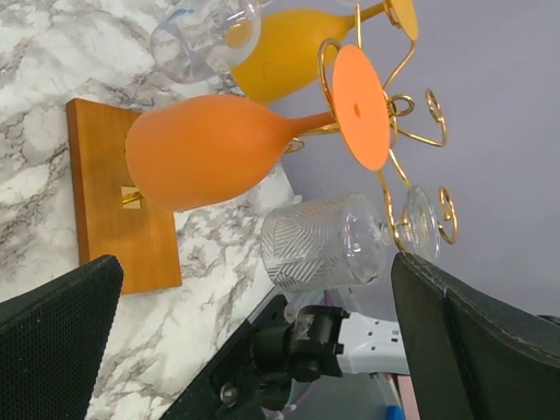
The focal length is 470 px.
Depth to the point at (360, 345), please.
(1) 57 cm (2) 12 cm (3) 26 cm
-> 1
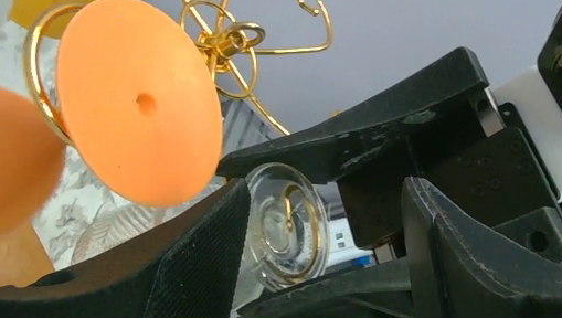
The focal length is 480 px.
Depth to the point at (360, 190), please.
(1) 41 cm (2) 25 cm
-> 2
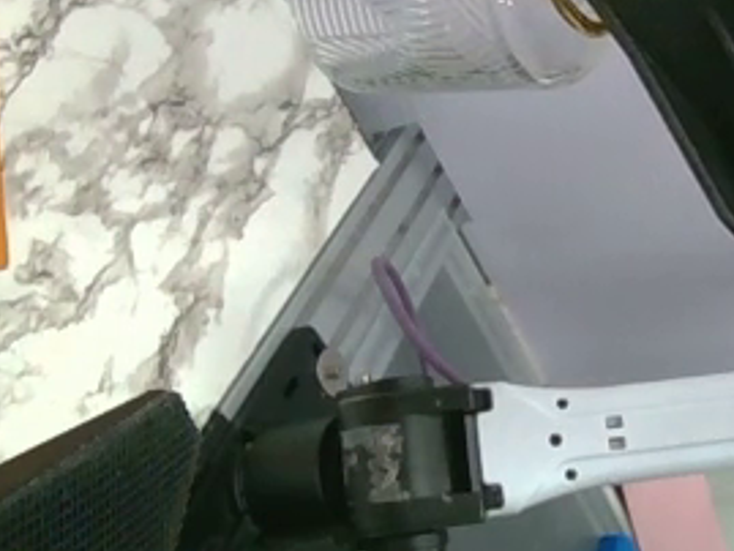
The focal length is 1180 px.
Depth to the point at (658, 132), please.
(1) 80 cm (2) 46 cm (3) 27 cm (4) 138 cm
-> 1
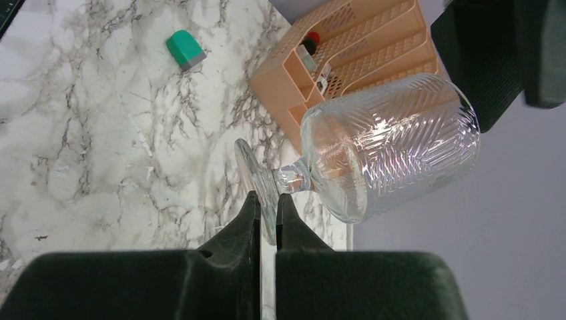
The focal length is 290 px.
Depth to the point at (498, 49), please.
(1) 8 cm (2) 16 cm
-> 2
